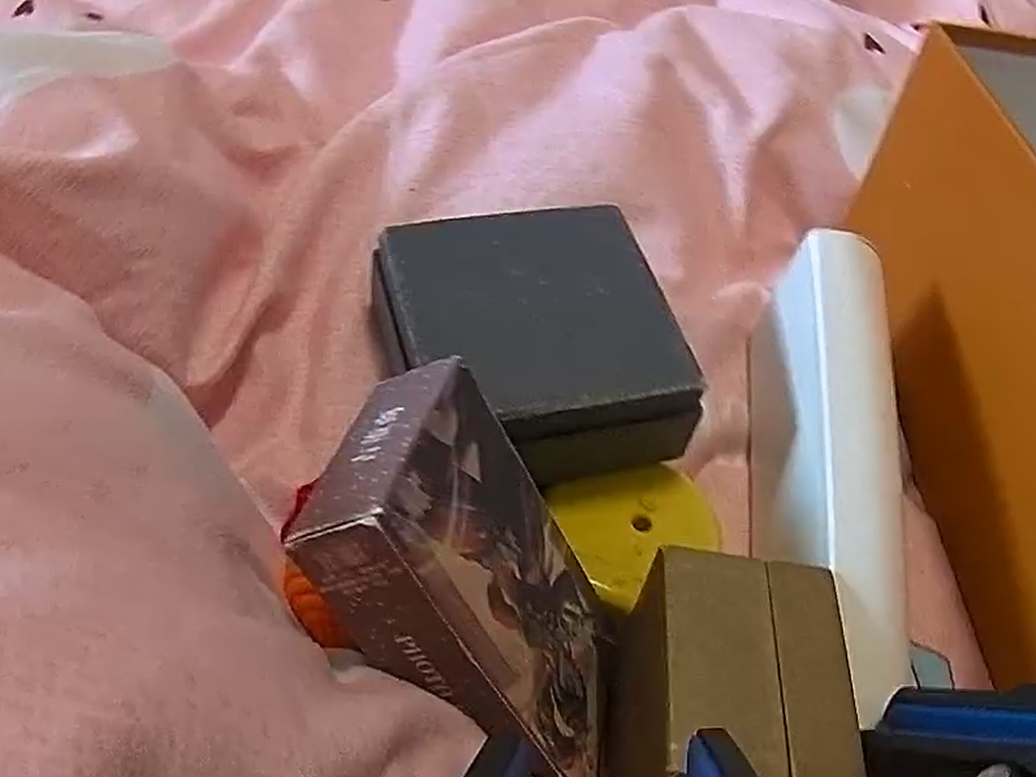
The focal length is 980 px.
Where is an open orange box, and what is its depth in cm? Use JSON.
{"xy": [1031, 434], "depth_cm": 25.8}
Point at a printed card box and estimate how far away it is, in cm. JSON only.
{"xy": [460, 565], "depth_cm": 19.3}
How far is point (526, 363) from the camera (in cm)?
24.2
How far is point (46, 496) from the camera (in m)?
0.134
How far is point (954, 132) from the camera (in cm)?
27.4
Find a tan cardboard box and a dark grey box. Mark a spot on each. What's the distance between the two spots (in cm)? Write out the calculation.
Tan cardboard box: pixel (738, 670), depth ~ 20.5 cm
Dark grey box: pixel (538, 318), depth ~ 25.2 cm
Difference across the image ~ 9.7 cm
Depth difference = 25.2 - 20.5 = 4.7 cm
Straight-line distance = sqrt(difference across the image**2 + depth difference**2) = sqrt(9.7**2 + 4.7**2) = 10.8 cm
